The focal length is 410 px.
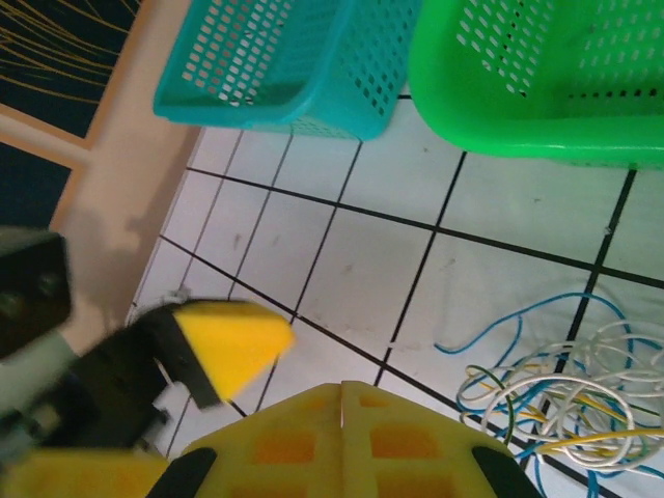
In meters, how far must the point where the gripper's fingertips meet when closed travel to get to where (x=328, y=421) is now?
0.02

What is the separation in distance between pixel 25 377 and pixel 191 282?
31.5cm

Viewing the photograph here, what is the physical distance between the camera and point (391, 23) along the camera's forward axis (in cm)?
29.3

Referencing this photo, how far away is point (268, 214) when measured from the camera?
1.353 feet

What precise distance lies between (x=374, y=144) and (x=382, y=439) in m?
0.30

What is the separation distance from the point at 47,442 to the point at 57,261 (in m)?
0.07

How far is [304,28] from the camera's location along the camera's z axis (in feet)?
1.48

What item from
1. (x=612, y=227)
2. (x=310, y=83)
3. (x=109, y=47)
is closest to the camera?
(x=612, y=227)

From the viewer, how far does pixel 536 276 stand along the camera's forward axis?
231 mm

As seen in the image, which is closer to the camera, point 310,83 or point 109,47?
point 310,83

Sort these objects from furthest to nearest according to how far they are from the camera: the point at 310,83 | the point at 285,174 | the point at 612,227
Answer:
the point at 285,174 → the point at 310,83 → the point at 612,227

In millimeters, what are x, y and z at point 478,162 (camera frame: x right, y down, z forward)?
(99, -61, 274)

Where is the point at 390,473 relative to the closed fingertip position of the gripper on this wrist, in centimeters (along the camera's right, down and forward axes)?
(0.6, -0.3, -3.6)

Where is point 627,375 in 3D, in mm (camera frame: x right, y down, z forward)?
(141, 58, 193)

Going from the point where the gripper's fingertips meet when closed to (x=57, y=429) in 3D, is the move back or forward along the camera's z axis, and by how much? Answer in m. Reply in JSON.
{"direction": "forward", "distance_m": 0.069}

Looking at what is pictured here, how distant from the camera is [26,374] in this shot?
0.16m

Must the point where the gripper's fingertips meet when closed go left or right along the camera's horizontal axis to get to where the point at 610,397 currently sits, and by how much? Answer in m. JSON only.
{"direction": "right", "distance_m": 0.128}

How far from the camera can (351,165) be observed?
354 mm

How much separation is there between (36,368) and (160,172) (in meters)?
0.50

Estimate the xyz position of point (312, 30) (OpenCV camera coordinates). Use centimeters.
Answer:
(-2.0, -24.2, 44.2)

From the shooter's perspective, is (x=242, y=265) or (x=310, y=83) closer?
(x=310, y=83)

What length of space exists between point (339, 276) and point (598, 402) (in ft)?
0.62

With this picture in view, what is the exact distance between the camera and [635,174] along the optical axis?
212 mm

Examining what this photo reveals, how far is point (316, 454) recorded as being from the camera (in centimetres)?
6.2

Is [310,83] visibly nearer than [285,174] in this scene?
Yes

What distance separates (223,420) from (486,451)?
35.8 cm

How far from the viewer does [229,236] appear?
0.45 metres
